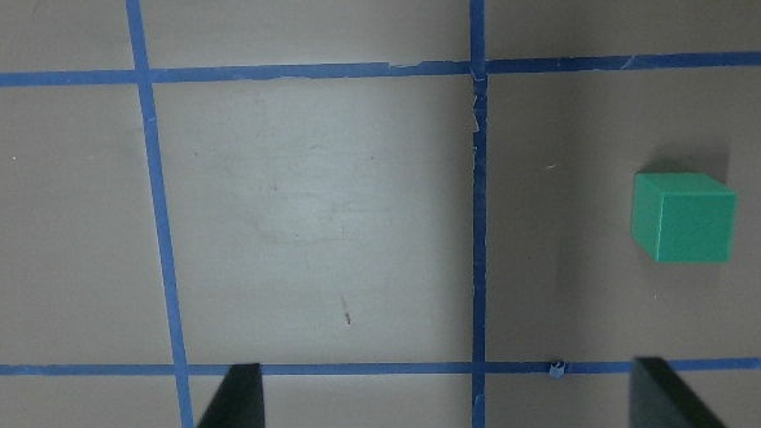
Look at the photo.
The lateral move that lines the hand up with the green block seen at (683, 210) is 17.3 centimetres to the right.
Counting only the direction the gripper points, the green block seen at (683, 210) is ahead of the jaw tips by 23.3 centimetres.
